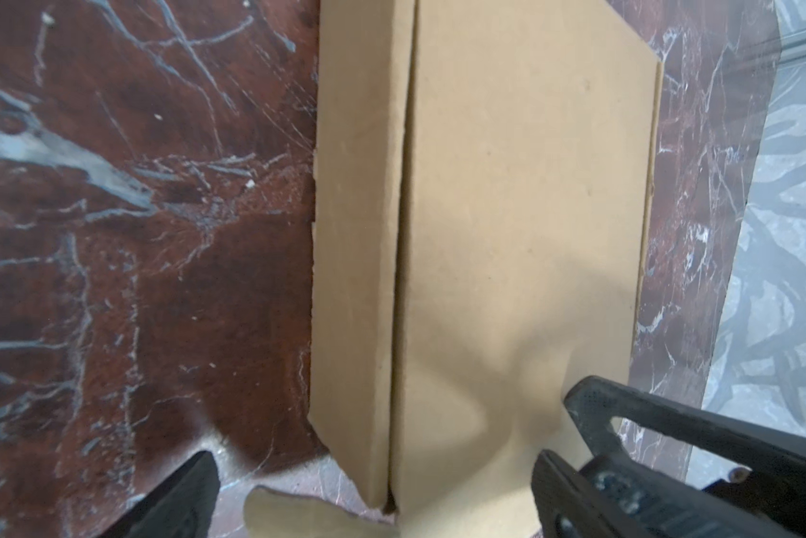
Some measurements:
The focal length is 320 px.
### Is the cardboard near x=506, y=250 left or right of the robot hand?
right

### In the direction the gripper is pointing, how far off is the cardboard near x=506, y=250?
33mm

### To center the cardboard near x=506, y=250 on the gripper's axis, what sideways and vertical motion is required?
right: 42mm; up: 52mm

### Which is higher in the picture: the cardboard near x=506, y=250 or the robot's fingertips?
the cardboard near x=506, y=250

